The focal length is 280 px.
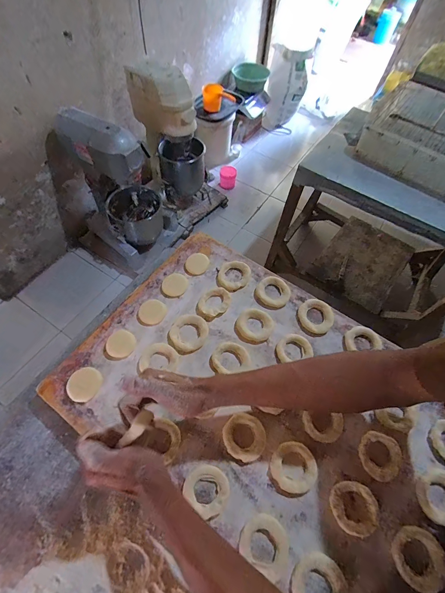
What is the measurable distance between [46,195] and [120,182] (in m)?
0.463

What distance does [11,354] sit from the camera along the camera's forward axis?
1.539 metres

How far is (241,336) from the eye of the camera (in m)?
0.502

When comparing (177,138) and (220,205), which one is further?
(220,205)

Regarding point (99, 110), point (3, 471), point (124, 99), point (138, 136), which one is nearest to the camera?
point (3, 471)

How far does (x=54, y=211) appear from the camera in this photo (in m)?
1.542

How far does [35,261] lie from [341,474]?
1.751m

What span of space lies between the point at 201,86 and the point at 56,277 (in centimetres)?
173.9

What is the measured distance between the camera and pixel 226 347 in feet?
1.586

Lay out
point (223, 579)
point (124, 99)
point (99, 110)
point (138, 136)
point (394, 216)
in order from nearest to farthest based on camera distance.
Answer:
point (223, 579), point (394, 216), point (99, 110), point (124, 99), point (138, 136)

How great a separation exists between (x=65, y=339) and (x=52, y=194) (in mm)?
784

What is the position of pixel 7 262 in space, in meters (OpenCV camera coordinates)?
(-1.121, -0.178, 1.450)

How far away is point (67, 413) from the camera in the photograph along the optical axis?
0.430m

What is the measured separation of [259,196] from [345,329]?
5.626 ft

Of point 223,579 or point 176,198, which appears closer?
point 223,579

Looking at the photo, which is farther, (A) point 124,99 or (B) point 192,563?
(A) point 124,99

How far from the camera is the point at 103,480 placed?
311mm

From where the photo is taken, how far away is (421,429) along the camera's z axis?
0.437 m

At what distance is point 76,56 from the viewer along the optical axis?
1.294 metres

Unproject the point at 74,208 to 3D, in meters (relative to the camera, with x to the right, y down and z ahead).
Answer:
(-0.846, -0.502, 1.589)

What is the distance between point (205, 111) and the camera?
2.149 meters

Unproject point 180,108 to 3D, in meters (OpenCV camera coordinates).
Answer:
(-0.212, -0.953, 1.410)

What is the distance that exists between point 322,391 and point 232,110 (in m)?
2.386
